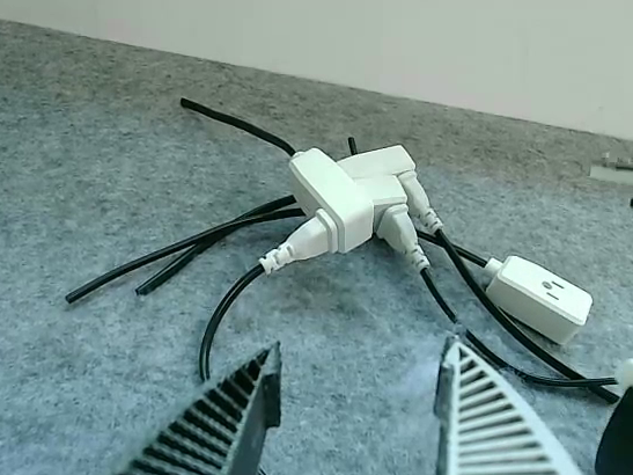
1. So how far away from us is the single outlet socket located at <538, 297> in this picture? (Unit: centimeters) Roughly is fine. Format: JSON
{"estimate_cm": 26}
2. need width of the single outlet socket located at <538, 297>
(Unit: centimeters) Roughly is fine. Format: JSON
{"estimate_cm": 3}
